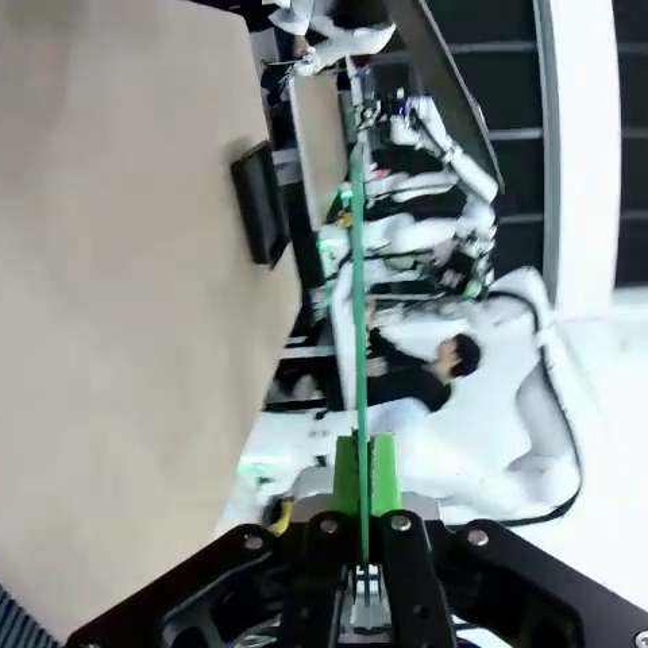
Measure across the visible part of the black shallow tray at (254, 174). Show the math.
Physical size ≈ 18.7 cm
Opposite edges: (249, 151), (274, 266)
Size in the image = √((274 - 249)² + (266 - 151)²) = 118 px
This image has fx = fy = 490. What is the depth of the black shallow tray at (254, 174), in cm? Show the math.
Depth = focal length · physical size / size in the image = 490 · 18.7 / 118 = 77.7 cm
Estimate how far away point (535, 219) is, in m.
4.79
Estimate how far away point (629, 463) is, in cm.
317.8
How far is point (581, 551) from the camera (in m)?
2.69
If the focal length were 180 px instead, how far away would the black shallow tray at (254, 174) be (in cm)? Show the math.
Depth = focal length · physical size / size in the image = 180 · 18.7 / 118 = 28.5 cm
